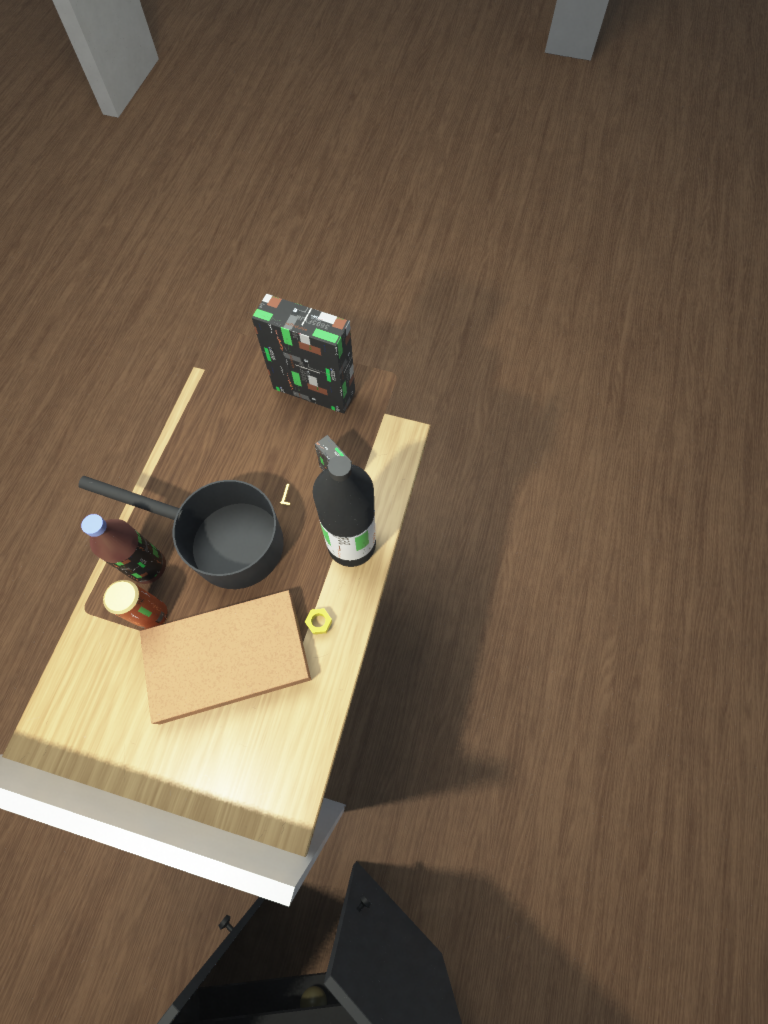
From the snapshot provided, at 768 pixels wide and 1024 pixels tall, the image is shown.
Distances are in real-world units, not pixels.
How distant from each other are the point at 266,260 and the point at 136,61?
135.8cm

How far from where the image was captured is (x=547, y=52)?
2.908 m

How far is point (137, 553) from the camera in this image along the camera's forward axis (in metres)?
0.905

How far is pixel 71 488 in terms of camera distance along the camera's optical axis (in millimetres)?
1989

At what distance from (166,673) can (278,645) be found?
0.180 metres

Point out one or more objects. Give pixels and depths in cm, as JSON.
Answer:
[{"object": "nut", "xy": [315, 614], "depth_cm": 96.7}, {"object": "box", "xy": [223, 657], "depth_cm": 91.6}]

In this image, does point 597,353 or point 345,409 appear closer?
point 345,409

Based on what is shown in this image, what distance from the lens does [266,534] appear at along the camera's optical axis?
1035mm

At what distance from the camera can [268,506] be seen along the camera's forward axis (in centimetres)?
100.1

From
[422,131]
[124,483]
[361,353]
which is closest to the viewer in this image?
[124,483]

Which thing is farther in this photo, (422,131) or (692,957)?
(422,131)

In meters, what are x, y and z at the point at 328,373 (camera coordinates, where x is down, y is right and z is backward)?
(-0.249, -0.100, -1.025)

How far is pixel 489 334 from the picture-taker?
2244mm

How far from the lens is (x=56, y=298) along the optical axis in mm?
2307

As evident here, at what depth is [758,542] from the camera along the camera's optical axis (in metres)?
1.919

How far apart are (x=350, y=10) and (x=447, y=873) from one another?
397.7 cm

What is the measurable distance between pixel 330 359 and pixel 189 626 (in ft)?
1.661

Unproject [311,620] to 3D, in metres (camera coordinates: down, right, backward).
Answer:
(0.184, -0.123, -0.966)
